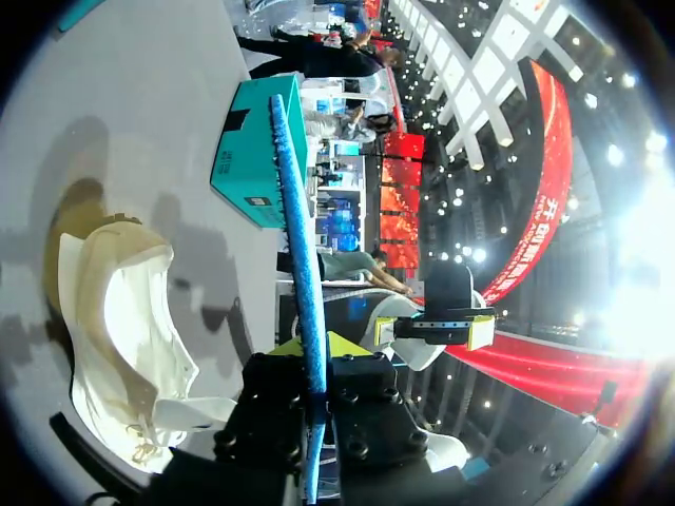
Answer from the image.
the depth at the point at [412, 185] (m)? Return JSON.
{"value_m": 7.274}

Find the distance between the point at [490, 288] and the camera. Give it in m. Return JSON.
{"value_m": 3.926}

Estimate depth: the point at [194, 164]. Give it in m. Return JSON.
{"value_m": 0.311}

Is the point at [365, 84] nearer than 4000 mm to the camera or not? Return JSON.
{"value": false}

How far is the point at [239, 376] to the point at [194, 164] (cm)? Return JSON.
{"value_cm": 52.1}

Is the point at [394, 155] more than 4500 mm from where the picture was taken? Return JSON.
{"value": true}

